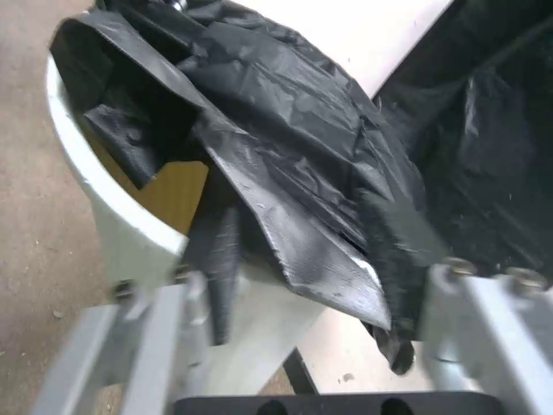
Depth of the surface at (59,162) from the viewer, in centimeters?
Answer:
About 56.7 centimeters
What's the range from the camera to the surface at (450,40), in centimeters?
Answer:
About 34.8 centimeters
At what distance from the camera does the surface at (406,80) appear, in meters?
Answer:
About 0.398 meters
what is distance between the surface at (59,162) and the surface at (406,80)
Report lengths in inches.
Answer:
About 25.9 inches
